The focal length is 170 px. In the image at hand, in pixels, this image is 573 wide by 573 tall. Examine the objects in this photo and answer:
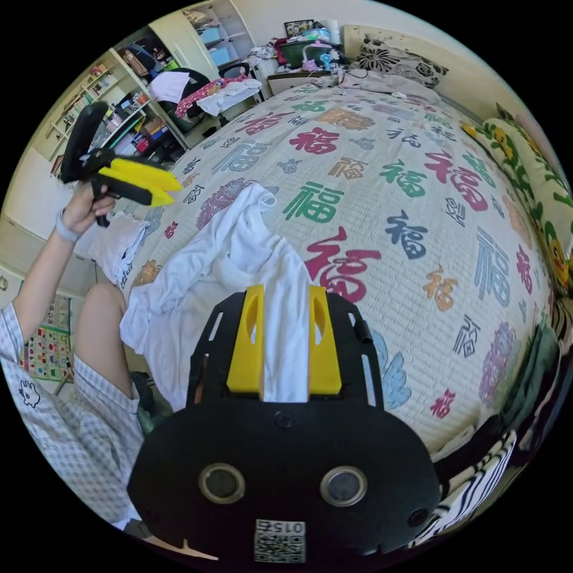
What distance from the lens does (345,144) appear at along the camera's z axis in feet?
1.11

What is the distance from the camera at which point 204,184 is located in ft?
1.35

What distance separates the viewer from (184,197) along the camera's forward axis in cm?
42.1

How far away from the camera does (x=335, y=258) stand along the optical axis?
26.9 cm

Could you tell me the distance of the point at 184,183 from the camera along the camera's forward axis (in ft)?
1.48

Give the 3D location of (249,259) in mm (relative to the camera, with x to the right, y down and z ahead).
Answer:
(-66, -56, 305)

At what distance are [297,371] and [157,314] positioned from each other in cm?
33.5

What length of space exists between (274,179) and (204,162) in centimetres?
34.7

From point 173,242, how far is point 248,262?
248mm

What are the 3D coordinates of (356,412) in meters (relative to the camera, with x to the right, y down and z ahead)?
(0.024, 0.042, 0.045)

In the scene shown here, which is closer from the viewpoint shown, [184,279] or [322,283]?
[322,283]

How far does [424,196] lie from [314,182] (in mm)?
245

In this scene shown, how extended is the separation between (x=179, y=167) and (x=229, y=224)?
0.51 metres

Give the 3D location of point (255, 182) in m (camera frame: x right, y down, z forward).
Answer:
(-0.073, -0.261, 0.360)

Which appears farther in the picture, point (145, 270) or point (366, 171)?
point (145, 270)

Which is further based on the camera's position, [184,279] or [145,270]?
[145,270]

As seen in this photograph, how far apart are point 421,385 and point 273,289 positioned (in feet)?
0.96

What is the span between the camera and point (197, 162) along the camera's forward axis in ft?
1.56

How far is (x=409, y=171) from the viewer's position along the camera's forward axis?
0.28 meters

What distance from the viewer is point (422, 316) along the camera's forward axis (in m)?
0.21

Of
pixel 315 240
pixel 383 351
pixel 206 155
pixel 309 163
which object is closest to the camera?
pixel 383 351

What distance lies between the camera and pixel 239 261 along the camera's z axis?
0.31 m

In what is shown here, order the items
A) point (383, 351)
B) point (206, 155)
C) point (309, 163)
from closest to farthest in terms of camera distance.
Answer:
point (383, 351)
point (309, 163)
point (206, 155)
